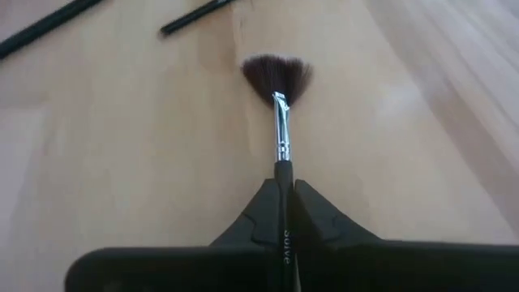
Before I do anything, I need to know how wide the thin dark brush is.

3.6 cm.

Tell me how far it is between the thin dark brush located at (274, 73) and the black handle located at (168, 27).

7.1 cm.

